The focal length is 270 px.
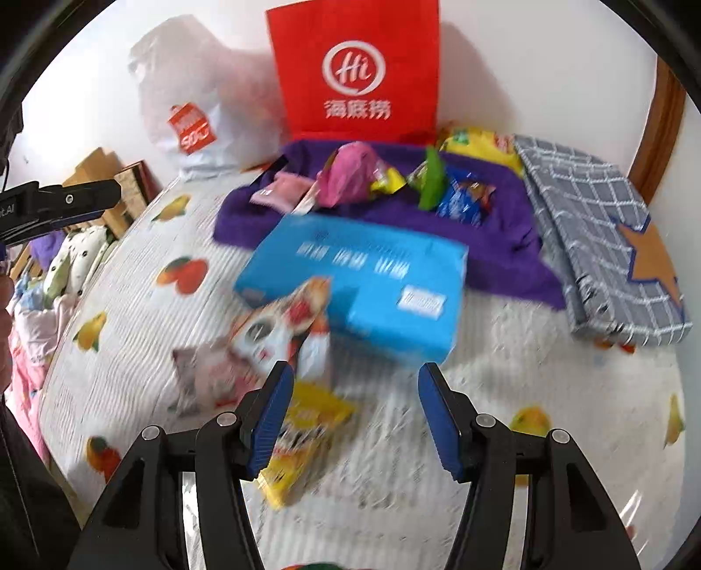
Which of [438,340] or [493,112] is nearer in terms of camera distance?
[438,340]

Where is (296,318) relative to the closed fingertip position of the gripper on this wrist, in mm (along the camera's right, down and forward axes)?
(-31, -26, 6)

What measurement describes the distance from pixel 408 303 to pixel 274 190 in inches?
8.81

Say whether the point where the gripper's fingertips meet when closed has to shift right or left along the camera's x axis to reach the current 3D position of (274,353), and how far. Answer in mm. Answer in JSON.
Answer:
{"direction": "left", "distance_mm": 42}

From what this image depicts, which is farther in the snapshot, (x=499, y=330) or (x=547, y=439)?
(x=499, y=330)

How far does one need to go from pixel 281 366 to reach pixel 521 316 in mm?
206

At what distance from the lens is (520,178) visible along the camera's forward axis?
0.948ft

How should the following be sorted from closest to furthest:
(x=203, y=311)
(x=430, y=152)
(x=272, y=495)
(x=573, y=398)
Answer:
(x=272, y=495) → (x=573, y=398) → (x=203, y=311) → (x=430, y=152)

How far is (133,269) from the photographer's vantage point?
283 millimetres

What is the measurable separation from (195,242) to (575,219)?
45.5 cm

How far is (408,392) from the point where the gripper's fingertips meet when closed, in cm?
7.1

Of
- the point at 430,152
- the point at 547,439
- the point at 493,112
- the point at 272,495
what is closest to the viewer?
the point at 547,439

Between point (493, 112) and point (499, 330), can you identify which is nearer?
point (499, 330)

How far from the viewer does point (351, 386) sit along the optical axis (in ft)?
0.614

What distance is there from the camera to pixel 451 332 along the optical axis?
147 mm

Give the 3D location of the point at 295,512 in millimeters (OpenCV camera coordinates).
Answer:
(-39, 141, 132)

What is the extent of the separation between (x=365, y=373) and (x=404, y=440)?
0.057 m

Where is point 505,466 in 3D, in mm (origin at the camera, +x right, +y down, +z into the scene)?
(39, 44, 52)

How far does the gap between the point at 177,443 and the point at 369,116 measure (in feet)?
1.315

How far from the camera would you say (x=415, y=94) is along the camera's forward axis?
0.271 metres

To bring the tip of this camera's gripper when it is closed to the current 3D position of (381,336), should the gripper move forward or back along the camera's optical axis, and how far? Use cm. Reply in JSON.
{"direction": "forward", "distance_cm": 3.0}

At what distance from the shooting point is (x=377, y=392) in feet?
0.601

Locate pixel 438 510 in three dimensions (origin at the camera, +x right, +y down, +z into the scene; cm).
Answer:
(5.3, 13.7, 12.7)

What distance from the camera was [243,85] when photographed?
0.296 metres

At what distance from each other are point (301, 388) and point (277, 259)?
0.093 m

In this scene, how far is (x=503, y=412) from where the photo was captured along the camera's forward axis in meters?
0.164

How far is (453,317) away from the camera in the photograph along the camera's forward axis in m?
0.151
